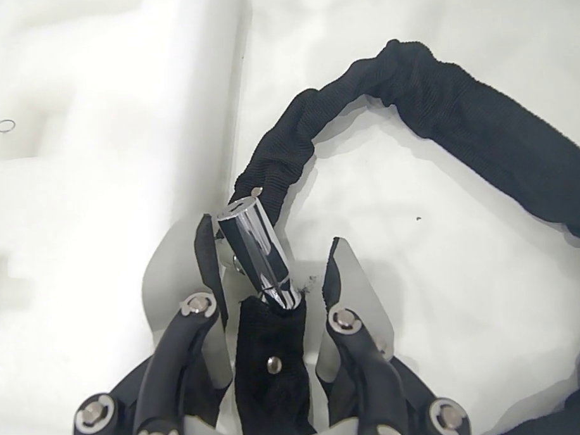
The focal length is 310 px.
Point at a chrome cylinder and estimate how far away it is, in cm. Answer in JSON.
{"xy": [254, 255], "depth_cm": 11.7}
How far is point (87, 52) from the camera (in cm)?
17.0
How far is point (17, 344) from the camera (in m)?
0.12
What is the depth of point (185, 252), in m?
0.10
